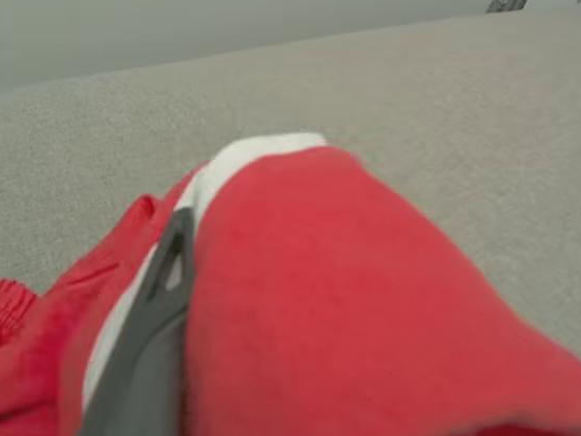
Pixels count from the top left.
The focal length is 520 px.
the spot at pixel (49, 405) camera depth (metres) = 0.134
the spot at pixel (95, 103) camera depth (metres) = 0.311
the spot at pixel (295, 117) camera depth (metres) = 0.330
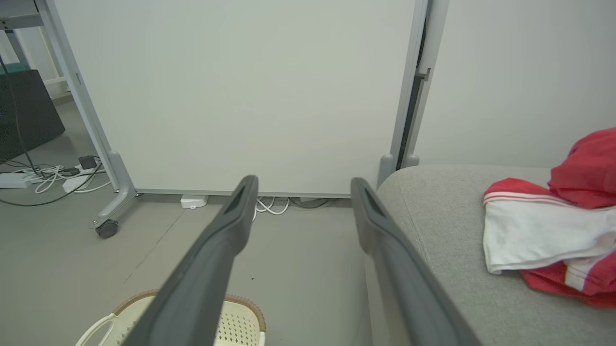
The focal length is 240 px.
the clothing @ (543, 230) camera depth (metres) = 0.228
the spot at pixel (194, 108) camera depth (metres) = 0.718
the seat @ (447, 230) camera depth (metres) = 0.313
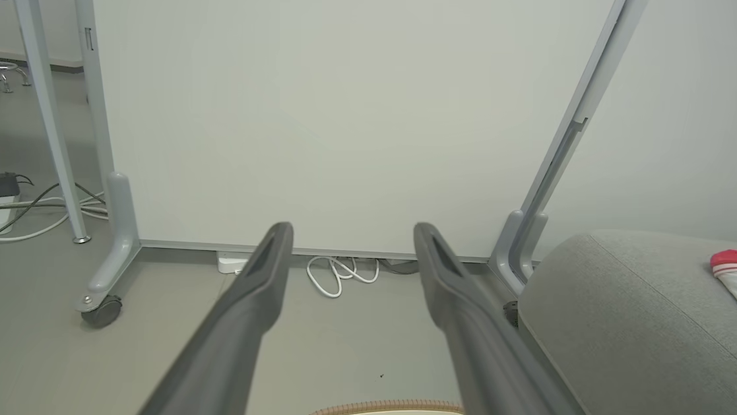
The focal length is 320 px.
the spot at pixel (212, 148) camera depth (metres) = 0.653
the spot at pixel (13, 326) camera depth (metres) = 0.556
the spot at pixel (700, 336) camera depth (metres) = 0.390
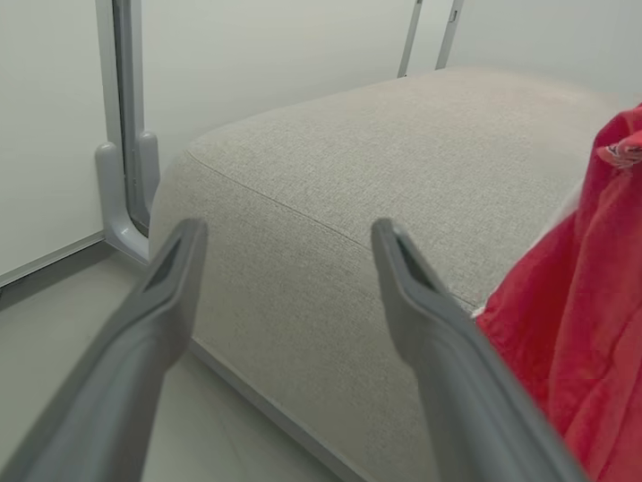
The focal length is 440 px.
the spot at pixel (381, 39) camera depth (metres) = 1.296
the grey seat @ (375, 160) camera depth (metres) = 0.455
the spot at pixel (109, 233) camera depth (metres) = 0.767
